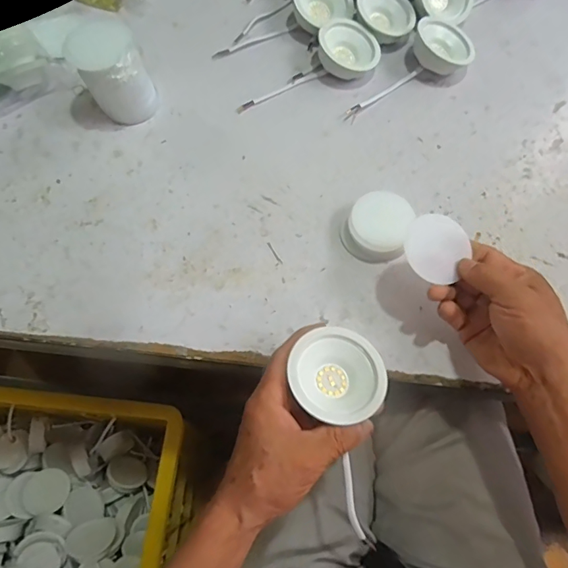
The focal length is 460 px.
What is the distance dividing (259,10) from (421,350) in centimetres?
44.6

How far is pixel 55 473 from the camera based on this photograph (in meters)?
0.782

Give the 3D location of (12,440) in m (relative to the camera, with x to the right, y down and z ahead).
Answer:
(-0.465, 0.268, 0.784)

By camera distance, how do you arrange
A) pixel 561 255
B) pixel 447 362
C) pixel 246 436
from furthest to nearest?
pixel 561 255 > pixel 447 362 > pixel 246 436

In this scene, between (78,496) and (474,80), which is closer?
(474,80)

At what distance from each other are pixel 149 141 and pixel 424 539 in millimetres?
469

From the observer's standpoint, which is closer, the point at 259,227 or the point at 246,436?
the point at 246,436

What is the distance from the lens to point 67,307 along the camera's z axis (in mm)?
412

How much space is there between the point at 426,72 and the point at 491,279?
0.298m

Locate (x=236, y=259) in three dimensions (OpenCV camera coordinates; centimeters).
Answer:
(-4.5, -2.3, 43.3)

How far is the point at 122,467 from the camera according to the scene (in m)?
0.833

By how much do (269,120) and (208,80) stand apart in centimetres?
8.8

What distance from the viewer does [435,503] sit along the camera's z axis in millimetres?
416

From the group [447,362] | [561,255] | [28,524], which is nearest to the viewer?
[447,362]

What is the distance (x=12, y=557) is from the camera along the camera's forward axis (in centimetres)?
68.1

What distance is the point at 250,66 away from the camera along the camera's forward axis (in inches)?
20.38

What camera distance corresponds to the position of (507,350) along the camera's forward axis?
0.334m

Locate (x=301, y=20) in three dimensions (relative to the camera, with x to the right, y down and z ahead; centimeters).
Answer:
(2.0, -30.2, 52.6)

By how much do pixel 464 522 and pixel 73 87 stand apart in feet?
1.924

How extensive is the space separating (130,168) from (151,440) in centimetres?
60.6

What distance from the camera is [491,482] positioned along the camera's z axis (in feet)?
1.353

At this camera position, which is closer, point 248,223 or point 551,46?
point 248,223

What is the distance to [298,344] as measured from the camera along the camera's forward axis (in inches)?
13.40
